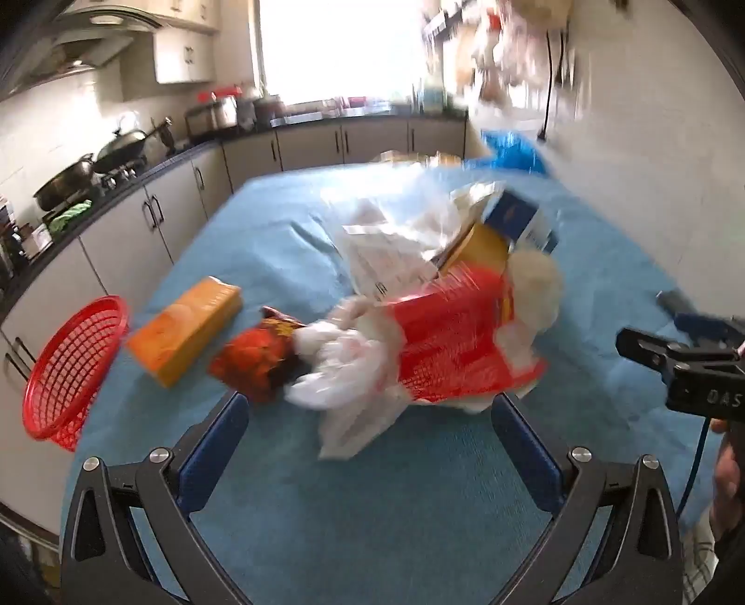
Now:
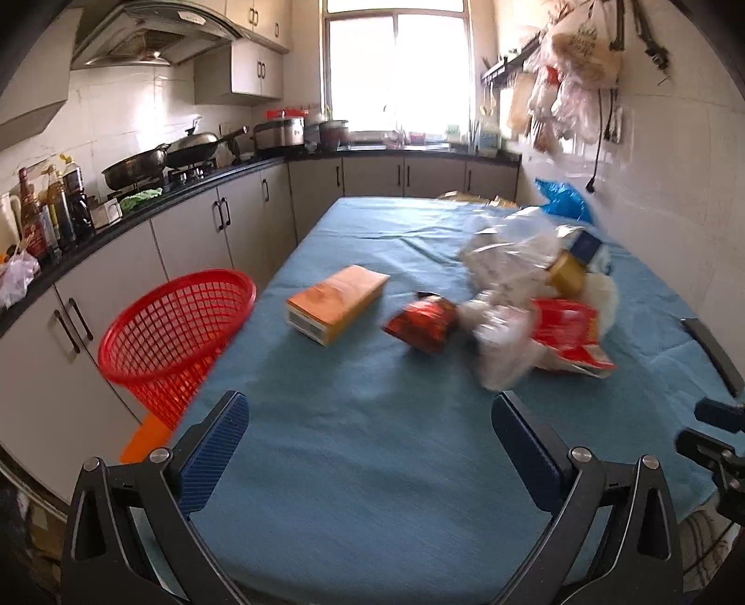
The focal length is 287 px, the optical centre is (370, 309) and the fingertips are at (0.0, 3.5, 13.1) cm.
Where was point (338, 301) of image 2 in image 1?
[173, 335]
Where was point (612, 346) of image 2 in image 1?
[553, 351]
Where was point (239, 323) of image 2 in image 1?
[105, 367]
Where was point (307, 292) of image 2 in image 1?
[145, 328]
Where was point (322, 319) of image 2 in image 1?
[150, 364]
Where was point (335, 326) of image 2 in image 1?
[163, 368]
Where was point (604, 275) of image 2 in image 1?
[540, 253]
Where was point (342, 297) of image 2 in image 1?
[179, 328]
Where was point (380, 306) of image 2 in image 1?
[232, 327]
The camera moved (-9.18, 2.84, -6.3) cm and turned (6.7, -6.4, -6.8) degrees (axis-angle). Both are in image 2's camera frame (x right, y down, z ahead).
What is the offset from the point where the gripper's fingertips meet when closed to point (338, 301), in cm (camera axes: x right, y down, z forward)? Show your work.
Match in image 1: (173, 335)
Lens distortion: too large to triangulate
Depth ≈ 24.1 cm
Right of the camera = (x − centre x) × depth ÷ focal length = (338 − 370) × 24.1 ÷ 287 = -2.7 cm
Down from the camera = (y − centre y) × depth ÷ focal length = (301 − 309) × 24.1 ÷ 287 = -0.7 cm
Offset = (right, down, depth) − fingertips = (-2.7, -0.7, 24.1) − (0.0, 3.5, 13.1) = (-2.7, -4.2, 11.0) cm
Would the fingertips close on that exact spot? no
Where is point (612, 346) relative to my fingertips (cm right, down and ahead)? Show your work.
Match in image 1: (553, 351)
Lens distortion: noticeable, but triangulation still works here
With the camera's turn undone = (553, 351) rotated by (-6.7, 6.4, 6.8) degrees = (599, 417)
Parallax in y = 417 − 346 = 71 px
Pixels from centre = 417 − 309 = 108 px
Depth = (focal length × move down − pixels from centre × move ahead) ÷ parallax = (287 × 2.84 − 108 × (-6.3)) ÷ 71 = (815.08 − (-680.4)) ÷ 71 = 1495.48 ÷ 71 = 21.1 cm
Right of the camera ≈ 24.6 cm
Down from the camera ≈ 3.7 cm
Offset = (right, down, depth) − fingertips = (24.6, 3.7, 21.1) − (0.0, 3.5, 13.1) = (24.6, 0.2, 8.0) cm
Would the fingertips close on that exact spot? no
